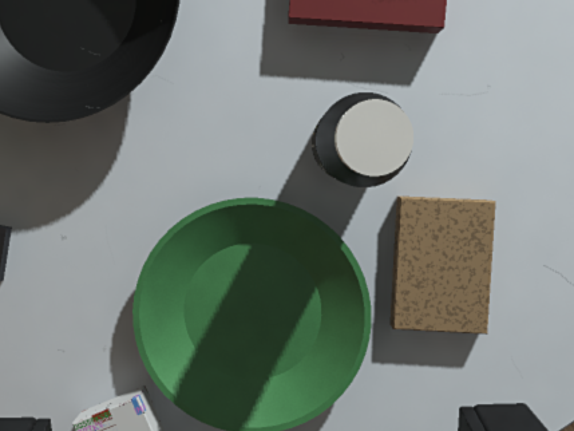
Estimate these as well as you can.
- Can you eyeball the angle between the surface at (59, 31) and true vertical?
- around 90 degrees
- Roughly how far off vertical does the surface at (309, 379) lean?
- around 60 degrees
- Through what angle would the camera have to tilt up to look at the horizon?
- around 85 degrees
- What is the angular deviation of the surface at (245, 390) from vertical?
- around 61 degrees
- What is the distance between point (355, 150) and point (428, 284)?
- around 152 millimetres
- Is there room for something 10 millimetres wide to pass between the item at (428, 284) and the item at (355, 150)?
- yes
